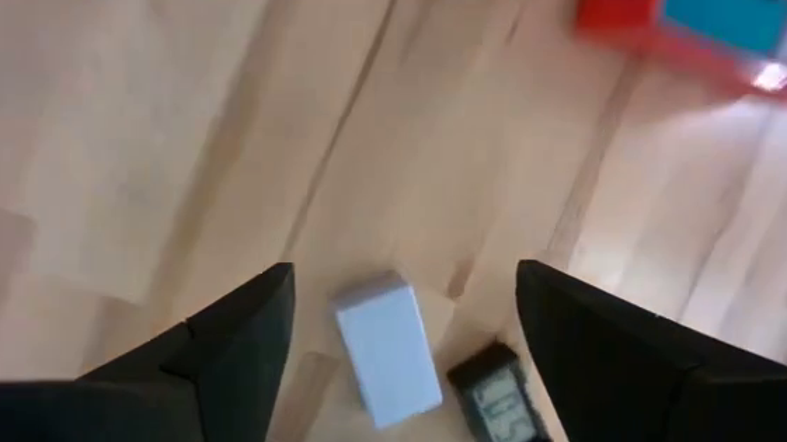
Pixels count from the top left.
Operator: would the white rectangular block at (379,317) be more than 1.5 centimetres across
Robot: yes
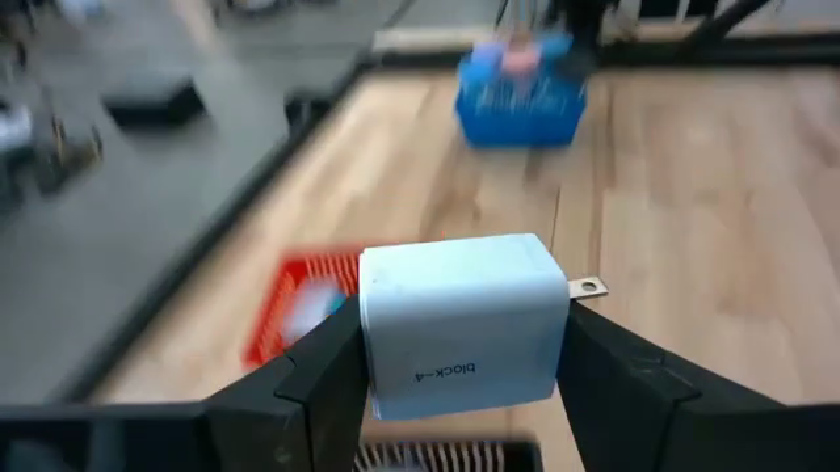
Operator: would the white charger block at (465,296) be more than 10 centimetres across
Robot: no
